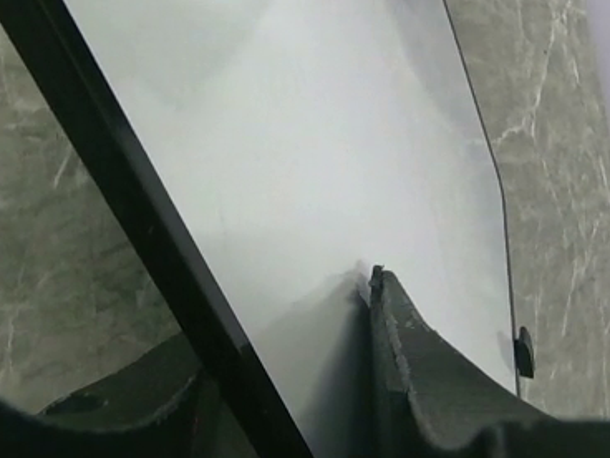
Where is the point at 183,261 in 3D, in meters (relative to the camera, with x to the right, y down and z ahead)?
(-0.016, 0.004, 0.090)

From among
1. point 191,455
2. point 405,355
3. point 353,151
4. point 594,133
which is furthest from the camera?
point 594,133

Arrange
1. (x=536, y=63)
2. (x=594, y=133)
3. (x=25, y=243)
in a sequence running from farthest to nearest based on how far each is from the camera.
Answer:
(x=594, y=133), (x=536, y=63), (x=25, y=243)

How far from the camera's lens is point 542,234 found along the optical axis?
0.55 metres

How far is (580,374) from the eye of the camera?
0.55 m

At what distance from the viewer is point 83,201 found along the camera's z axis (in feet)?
0.94

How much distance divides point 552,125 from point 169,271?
58.3 cm

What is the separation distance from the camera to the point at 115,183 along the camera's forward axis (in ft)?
0.28

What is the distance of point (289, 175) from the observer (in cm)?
13.0

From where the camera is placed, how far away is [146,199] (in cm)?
8.7

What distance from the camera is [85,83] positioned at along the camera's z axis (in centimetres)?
8.2

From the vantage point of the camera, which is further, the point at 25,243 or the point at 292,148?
the point at 25,243

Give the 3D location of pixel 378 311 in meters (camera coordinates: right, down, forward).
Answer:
(0.014, 0.015, 0.118)

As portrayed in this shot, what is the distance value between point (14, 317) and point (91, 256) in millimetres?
40

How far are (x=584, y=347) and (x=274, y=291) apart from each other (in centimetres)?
52.9

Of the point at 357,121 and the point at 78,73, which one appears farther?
the point at 357,121

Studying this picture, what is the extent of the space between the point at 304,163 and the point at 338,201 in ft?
0.06

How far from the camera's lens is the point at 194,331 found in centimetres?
9.3

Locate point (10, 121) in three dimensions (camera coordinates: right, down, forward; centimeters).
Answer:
(-12.1, -4.4, 27.2)

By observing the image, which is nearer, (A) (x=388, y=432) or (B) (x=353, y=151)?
(A) (x=388, y=432)

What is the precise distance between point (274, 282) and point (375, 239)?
6.4cm

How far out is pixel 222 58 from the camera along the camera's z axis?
11.7cm

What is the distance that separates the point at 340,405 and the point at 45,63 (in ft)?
0.26
